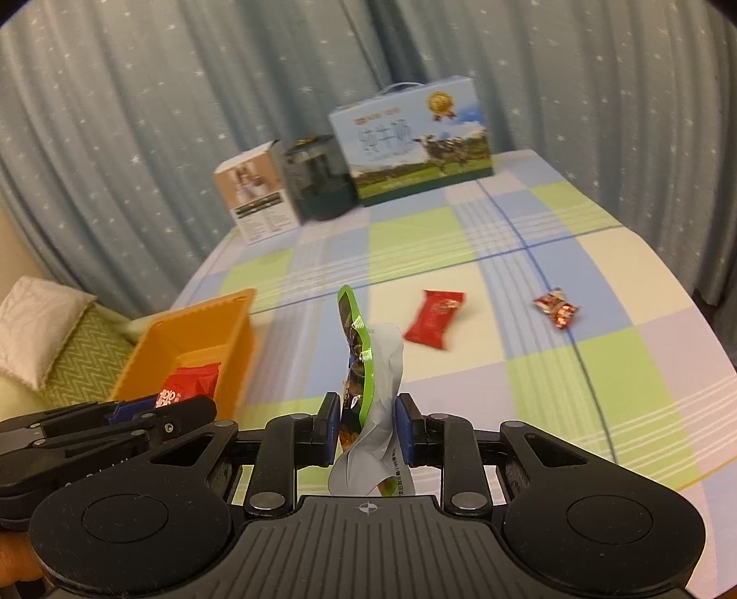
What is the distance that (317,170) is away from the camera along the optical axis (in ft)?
2.046

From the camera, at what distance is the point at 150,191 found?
84.8cm

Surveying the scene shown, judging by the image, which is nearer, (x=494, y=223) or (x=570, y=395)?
(x=570, y=395)

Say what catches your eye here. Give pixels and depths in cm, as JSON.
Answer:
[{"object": "red wrapped candy", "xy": [433, 318], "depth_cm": 35.0}, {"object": "red candy packet", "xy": [191, 380], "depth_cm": 19.3}, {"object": "small red-and-silver candy", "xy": [556, 309], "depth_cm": 31.8}, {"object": "green-edged foil snack pouch", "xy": [369, 369], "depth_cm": 13.9}, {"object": "checked bench", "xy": [576, 392], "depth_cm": 26.0}]

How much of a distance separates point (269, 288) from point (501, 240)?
0.369 metres

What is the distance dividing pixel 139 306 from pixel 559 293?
146.0cm

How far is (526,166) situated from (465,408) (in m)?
0.556

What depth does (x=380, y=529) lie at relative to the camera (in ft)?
0.166

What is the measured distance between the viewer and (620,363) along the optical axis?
0.851 feet

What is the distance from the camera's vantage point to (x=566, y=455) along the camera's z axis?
0.070 m

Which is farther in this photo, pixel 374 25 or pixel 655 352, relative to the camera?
pixel 374 25

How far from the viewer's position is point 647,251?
33.7cm

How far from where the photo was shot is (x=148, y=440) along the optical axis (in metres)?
0.131

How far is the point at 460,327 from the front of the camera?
0.365 m

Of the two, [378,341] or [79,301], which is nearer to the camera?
[378,341]

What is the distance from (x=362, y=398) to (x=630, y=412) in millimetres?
248

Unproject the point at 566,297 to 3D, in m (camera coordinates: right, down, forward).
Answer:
(0.222, -0.024, 0.340)

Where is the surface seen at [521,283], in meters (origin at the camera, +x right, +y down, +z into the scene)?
(0.182, -0.042, 0.380)
